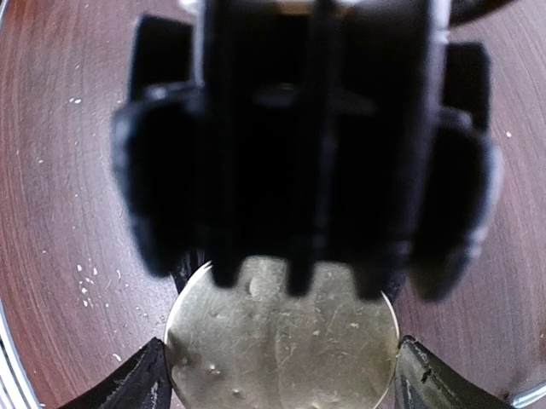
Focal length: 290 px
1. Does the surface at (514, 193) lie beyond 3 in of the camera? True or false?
True
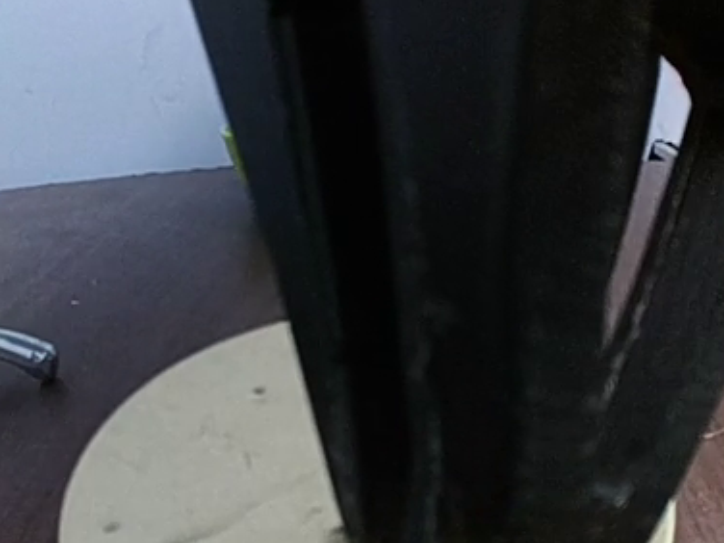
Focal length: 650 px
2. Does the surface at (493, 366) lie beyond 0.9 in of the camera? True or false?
True
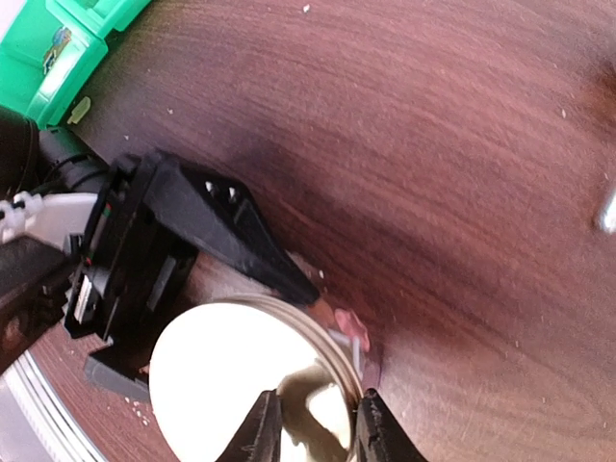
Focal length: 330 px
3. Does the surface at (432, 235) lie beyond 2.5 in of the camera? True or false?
True
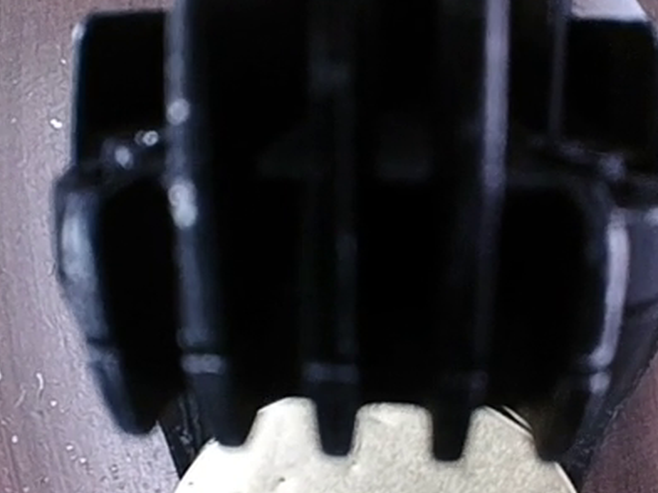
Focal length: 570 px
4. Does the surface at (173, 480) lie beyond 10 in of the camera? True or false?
False
